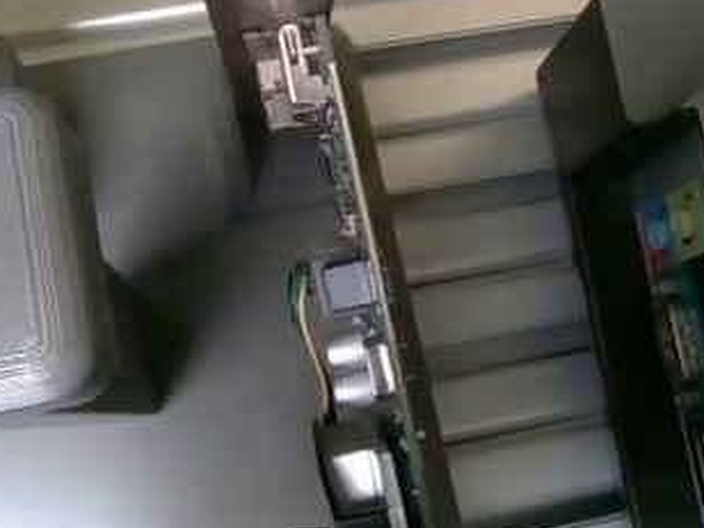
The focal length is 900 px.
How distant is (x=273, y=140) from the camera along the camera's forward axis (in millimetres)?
224

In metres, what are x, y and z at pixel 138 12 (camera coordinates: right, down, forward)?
(-0.056, -0.066, 0.232)

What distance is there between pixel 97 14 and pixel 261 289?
8.5 centimetres

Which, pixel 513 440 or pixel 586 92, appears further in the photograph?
pixel 513 440

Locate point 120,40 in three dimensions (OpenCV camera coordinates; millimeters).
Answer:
(-60, -58, 230)

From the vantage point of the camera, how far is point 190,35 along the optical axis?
0.231 m

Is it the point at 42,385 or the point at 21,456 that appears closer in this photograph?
the point at 42,385

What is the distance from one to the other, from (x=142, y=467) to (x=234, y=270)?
5.0 cm

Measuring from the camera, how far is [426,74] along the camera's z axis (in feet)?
0.772

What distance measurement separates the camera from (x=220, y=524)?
0.681 feet

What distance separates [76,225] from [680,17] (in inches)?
4.62

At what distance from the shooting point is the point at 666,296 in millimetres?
203

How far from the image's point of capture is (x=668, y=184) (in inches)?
7.61

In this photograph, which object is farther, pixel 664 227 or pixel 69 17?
pixel 69 17

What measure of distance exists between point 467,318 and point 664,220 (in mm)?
53

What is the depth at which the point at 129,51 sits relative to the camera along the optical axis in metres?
0.226

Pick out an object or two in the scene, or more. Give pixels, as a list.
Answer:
- gpu [371, 328]

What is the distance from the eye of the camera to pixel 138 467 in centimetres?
20.8
